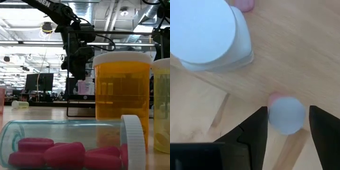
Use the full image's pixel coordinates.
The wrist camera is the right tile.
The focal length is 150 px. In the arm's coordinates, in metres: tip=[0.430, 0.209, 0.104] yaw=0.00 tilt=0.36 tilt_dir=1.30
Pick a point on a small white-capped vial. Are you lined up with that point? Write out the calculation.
Small white-capped vial: pixel (286, 115)
Where the gripper would land: (288, 113)
Gap right in the image ≈ -0.002 m
Gap up in the image ≈ -0.002 m
Image right, in the arm's axes = (cos(yaw), sin(yaw)) = (cos(0.00), sin(0.00)) = (1.000, 0.000)
Image up, in the arm's axes = (-sin(yaw), cos(yaw)) = (0.000, 1.000)
Move = gap right · image right + gap up · image up = -0.002 · (1.000, 0.000) + (-0.002) · (0.000, 1.000) = (-0.002, -0.002) m
Goal = tip + move = (0.430, 0.209) + (-0.002, -0.002) = (0.428, 0.207) m
Length of the move = √((-0.002)² + (-0.002)²) = 0.003 m
Lined up (within 0.02 m)? 0.003 < 0.02, so yes
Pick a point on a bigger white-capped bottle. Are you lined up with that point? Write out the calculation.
Bigger white-capped bottle: pixel (201, 34)
Where the gripper would land: (288, 113)
Gap right in the image ≈ -0.049 m
Gap up in the image ≈ 0.045 m
Image right, in the arm's axes = (cos(yaw), sin(yaw)) = (cos(0.00), sin(0.00)) = (1.000, 0.000)
Image up, in the arm's axes = (-sin(yaw), cos(yaw)) = (0.000, 1.000)
Move = gap right · image right + gap up · image up = -0.049 · (1.000, 0.000) + 0.045 · (0.000, 1.000) = (-0.049, 0.045) m
Goal = tip + move = (0.430, 0.209) + (-0.049, 0.045) = (0.381, 0.254) m
Length of the move = √((-0.049)² + 0.045²) = 0.067 m
Lined up (within 0.02 m)? 0.067 ≥ 0.02, so no
